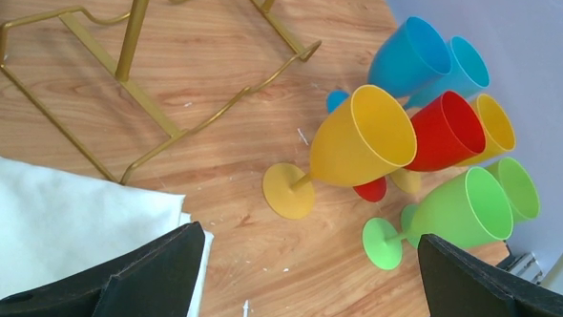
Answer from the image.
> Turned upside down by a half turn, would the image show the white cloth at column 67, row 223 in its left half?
no
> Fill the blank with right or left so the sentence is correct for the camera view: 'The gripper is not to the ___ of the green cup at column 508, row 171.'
right
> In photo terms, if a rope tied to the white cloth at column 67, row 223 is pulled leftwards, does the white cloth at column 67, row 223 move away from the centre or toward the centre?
away from the centre
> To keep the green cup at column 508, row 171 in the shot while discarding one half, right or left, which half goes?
left
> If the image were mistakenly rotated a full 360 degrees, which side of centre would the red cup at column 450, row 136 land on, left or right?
right
